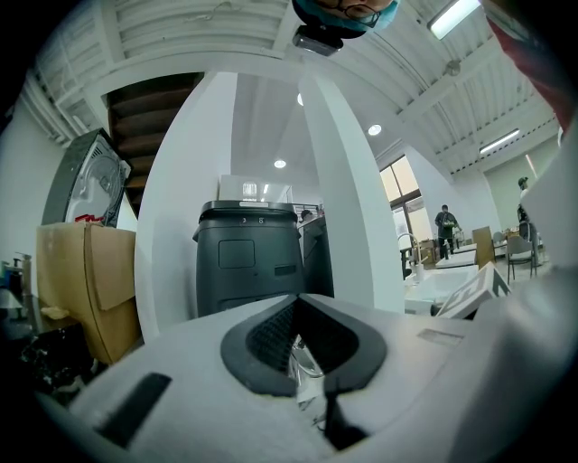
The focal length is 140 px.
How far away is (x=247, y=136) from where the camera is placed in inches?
162.06

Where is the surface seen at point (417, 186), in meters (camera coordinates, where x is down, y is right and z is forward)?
(-1.685, 4.835, 4.063)

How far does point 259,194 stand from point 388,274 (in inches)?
64.29

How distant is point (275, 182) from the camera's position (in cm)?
582.2

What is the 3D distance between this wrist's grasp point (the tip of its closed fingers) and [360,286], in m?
0.44

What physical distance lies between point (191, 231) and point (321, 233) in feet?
2.87

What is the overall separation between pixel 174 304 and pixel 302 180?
6349 mm

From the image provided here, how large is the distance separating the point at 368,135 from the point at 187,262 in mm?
6051

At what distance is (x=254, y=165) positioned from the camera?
206.95 inches

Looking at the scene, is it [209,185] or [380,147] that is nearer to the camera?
[209,185]

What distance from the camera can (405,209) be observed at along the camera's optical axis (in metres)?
4.70

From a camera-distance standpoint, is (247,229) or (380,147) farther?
(380,147)

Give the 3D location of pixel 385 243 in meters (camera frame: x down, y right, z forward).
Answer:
(0.051, 0.351, 0.460)

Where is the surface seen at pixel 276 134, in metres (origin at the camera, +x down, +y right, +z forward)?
(-3.411, -0.557, 4.265)

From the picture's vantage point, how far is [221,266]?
53.0 cm

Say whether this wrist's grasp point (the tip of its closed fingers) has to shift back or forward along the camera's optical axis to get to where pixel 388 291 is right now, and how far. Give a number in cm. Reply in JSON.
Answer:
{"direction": "forward", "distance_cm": 30.9}

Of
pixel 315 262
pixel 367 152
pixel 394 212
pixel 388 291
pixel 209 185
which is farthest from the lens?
pixel 394 212

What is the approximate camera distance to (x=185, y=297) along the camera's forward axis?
0.60 m

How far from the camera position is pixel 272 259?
2.013 feet

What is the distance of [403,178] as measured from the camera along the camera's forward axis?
4.59 metres

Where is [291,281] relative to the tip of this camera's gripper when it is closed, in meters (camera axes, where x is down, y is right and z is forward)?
(0.193, -0.014, 0.521)

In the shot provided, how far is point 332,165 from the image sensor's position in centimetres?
59.8

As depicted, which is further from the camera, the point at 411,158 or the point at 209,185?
the point at 411,158

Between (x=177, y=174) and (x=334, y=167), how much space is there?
784 millimetres

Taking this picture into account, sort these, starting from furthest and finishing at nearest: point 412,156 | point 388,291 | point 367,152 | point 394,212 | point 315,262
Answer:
1. point 394,212
2. point 412,156
3. point 315,262
4. point 367,152
5. point 388,291

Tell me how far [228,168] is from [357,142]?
239.0 cm

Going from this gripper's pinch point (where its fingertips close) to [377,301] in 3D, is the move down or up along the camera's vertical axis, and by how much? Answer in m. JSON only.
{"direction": "down", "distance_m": 0.190}
